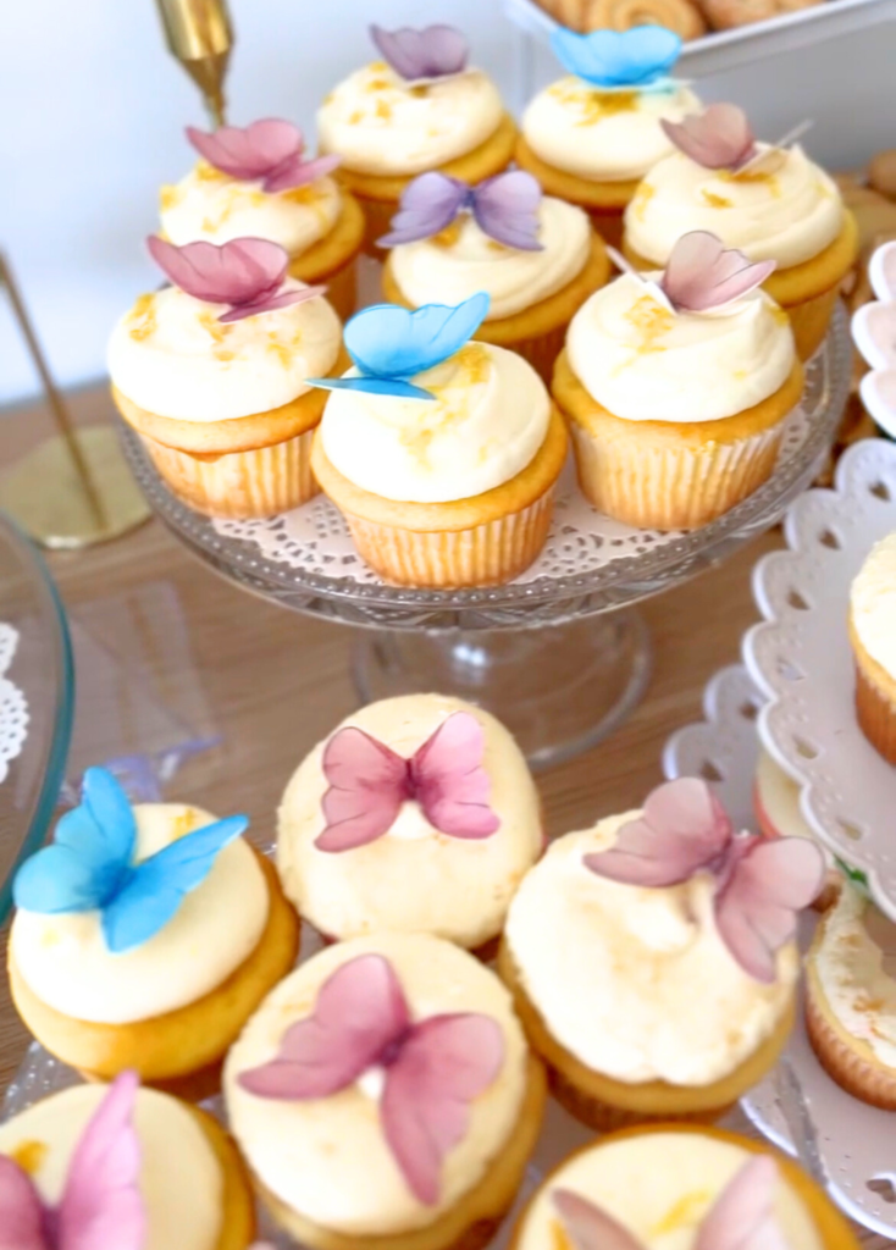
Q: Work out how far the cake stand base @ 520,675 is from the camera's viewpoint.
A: Approx. 64.1 cm
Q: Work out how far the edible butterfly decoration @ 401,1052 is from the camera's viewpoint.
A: Approx. 35.3 cm
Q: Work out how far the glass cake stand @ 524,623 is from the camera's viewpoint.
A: Approx. 48.8 cm
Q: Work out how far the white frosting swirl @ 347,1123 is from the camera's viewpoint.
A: Approx. 35.2 cm
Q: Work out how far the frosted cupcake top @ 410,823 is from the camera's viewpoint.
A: Approx. 40.6 cm
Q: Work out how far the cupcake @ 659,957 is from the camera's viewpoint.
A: Approx. 37.9 cm
